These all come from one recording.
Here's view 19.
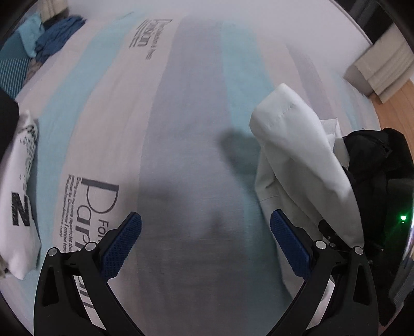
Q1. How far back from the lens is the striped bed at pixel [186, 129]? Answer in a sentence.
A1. That's 275 millimetres.

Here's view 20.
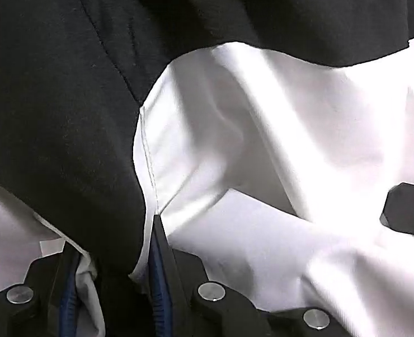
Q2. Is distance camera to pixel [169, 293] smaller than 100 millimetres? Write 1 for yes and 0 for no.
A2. 1

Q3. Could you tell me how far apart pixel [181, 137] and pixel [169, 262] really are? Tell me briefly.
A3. 49 millimetres or so.

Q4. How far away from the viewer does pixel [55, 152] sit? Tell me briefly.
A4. Around 81 millimetres.

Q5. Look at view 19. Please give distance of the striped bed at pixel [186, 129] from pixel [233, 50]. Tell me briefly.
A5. approx 370 millimetres

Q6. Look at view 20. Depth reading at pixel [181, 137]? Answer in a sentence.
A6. Pixel [181, 137] sits about 122 millimetres away.

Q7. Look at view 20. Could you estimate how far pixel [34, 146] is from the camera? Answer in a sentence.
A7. The camera is 78 millimetres from pixel [34, 146].

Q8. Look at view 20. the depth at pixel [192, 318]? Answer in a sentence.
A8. I'd say 74 millimetres.

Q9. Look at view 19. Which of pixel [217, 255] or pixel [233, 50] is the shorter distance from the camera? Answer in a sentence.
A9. The nearer one is pixel [217, 255].

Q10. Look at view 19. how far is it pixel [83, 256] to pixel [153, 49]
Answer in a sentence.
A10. I'd say 508 millimetres.

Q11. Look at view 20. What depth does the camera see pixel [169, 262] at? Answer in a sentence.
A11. The depth is 90 millimetres.

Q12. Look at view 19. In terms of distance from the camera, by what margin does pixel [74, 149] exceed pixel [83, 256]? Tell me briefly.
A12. 163 millimetres more distance.

